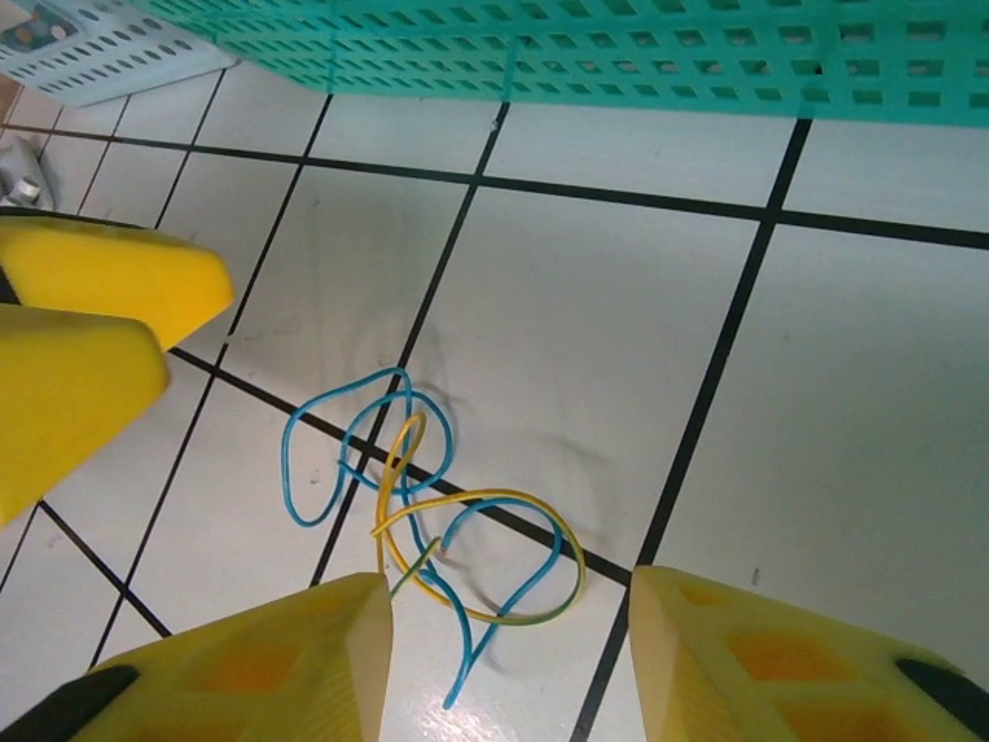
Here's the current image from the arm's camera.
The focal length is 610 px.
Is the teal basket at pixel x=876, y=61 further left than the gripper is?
no
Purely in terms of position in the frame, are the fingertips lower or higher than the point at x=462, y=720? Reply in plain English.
The fingertips are higher in the frame.
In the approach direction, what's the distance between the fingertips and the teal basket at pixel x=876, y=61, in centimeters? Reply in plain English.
The fingertips would come level with the teal basket at pixel x=876, y=61 after a forward move of 6.5 cm.
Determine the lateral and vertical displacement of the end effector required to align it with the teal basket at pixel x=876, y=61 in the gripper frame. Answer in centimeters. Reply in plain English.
The alignment correction needed for the teal basket at pixel x=876, y=61 in the gripper frame is 7.2 cm right and 7.5 cm up.
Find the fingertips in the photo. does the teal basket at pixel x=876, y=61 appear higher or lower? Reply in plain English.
The teal basket at pixel x=876, y=61 is higher in the photo.
